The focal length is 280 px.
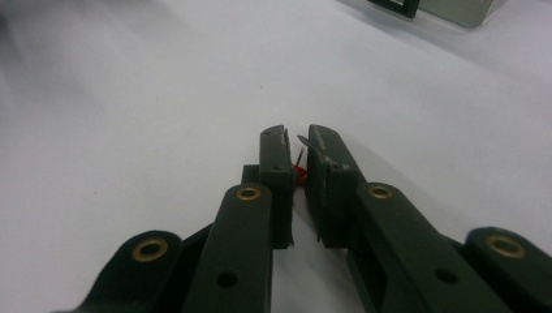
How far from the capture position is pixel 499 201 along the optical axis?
9.1 centimetres

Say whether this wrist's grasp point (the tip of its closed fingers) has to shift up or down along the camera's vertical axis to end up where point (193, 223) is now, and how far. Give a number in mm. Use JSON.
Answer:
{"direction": "down", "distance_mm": 19}

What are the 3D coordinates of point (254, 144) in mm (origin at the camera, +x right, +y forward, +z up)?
(-9, 121, 5)

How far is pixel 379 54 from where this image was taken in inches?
5.13

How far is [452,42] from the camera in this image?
125 mm

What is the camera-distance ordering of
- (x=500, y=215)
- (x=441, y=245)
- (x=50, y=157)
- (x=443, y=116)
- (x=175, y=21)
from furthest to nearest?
(x=175, y=21), (x=50, y=157), (x=443, y=116), (x=500, y=215), (x=441, y=245)

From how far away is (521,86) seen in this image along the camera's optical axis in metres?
0.108

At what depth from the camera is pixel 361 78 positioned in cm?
12.6

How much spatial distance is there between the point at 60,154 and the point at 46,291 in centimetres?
6.7

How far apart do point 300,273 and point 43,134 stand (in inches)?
6.15

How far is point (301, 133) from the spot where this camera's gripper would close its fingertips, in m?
0.017

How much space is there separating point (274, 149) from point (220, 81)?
7.3 cm

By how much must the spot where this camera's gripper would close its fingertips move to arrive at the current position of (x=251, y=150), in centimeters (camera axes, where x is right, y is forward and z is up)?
(-1.9, 0.7, 0.9)

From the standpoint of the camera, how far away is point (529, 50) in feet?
0.378

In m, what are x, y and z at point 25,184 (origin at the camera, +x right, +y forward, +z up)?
(-0.124, 0.139, -0.014)

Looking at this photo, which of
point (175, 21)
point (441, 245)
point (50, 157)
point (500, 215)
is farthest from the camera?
point (175, 21)

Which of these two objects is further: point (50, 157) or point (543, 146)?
point (50, 157)

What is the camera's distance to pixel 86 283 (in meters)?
0.107

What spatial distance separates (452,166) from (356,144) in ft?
0.112

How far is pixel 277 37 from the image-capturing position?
15.0 cm

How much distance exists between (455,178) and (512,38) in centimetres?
7.3

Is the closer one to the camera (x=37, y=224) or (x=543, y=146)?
(x=543, y=146)

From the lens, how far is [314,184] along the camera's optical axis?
0.280 ft

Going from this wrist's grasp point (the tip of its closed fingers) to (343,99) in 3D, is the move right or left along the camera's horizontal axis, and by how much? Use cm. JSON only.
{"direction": "right", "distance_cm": 2.0}

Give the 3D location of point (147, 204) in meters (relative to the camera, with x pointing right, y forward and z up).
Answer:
(-0.054, 0.118, -0.020)

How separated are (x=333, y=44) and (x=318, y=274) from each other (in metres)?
0.105

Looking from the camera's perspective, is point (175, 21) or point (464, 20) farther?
point (175, 21)
